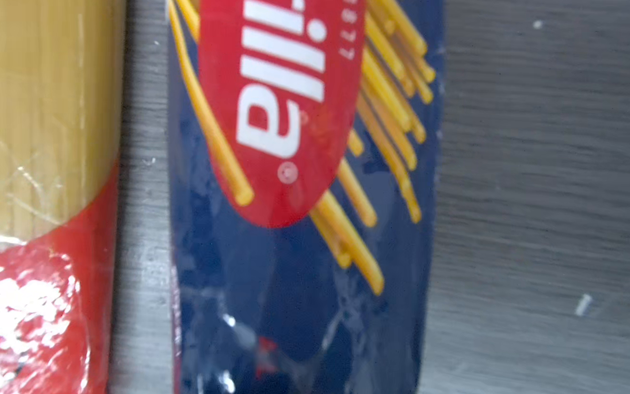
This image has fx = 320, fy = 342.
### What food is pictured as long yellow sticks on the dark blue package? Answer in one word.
Pasta

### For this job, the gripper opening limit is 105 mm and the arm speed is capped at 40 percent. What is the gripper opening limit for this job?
105 mm

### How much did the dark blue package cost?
The photo doesn't show what the package cost.

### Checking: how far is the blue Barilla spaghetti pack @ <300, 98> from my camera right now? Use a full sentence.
The scene depth at the blue Barilla spaghetti pack @ <300, 98> is 61mm.

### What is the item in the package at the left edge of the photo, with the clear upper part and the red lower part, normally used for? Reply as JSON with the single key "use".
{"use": "cooking and eating"}

